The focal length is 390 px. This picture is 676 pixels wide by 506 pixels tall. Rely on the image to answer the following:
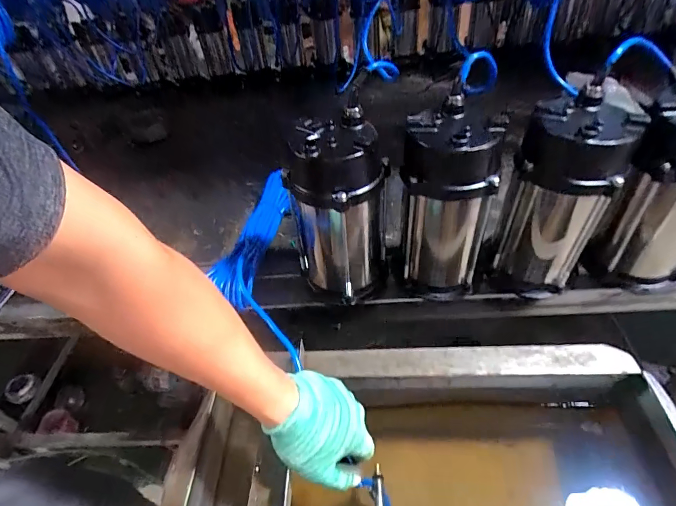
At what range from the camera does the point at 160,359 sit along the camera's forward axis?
0.323 metres

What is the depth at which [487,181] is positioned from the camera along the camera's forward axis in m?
0.457

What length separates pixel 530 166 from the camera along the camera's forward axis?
465mm

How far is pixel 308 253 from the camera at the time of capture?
59.3 centimetres

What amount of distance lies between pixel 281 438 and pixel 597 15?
4.788ft

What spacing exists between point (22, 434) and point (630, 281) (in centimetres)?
149.6

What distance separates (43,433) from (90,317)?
1207mm

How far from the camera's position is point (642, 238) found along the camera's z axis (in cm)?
52.5

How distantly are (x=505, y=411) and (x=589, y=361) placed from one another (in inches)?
5.26

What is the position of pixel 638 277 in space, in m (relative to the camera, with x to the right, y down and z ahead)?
(0.430, 0.035, 0.559)

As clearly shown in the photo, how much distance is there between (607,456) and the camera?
534mm

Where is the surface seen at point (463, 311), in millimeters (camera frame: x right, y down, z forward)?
(198, 92, 618)

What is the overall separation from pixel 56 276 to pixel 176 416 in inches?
50.74

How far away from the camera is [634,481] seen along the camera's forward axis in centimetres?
52.5

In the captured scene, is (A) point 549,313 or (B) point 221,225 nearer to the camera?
(A) point 549,313

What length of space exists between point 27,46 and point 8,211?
4.854 ft

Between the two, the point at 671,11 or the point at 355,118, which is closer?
the point at 355,118

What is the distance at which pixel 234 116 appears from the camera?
4.290 ft

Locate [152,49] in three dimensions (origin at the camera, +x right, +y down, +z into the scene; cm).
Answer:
(-60.0, -66.1, 126.8)

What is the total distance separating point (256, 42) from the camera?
1186mm

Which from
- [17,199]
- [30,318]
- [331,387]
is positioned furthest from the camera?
[30,318]

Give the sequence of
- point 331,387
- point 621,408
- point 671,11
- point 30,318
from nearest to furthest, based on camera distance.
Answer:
point 331,387, point 621,408, point 30,318, point 671,11
